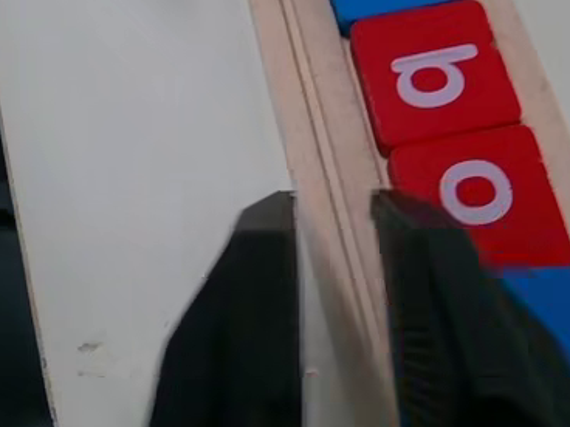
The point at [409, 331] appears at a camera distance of 0.08 m.
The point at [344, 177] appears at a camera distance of 0.13 m.
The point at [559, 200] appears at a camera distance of 0.13 m.
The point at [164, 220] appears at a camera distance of 0.14 m.
